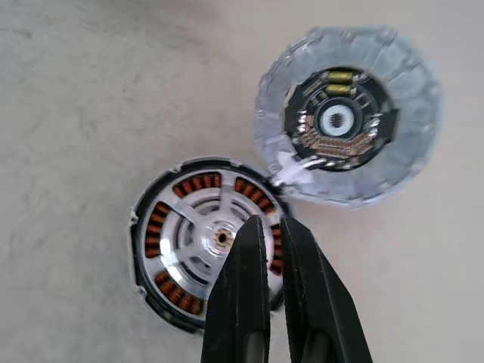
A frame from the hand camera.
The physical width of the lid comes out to 7cm.
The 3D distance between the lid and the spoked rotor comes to 8cm.
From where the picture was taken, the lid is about 13cm away.
